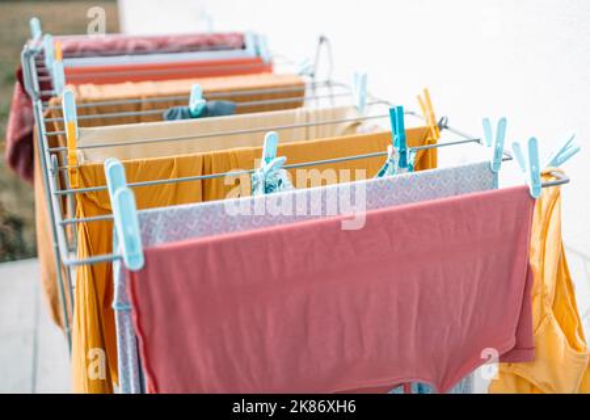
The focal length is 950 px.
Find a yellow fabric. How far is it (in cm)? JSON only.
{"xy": [182, 193], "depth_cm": 107.2}
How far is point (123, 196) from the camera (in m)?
0.81
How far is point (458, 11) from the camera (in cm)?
122.7
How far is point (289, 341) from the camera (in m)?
0.90
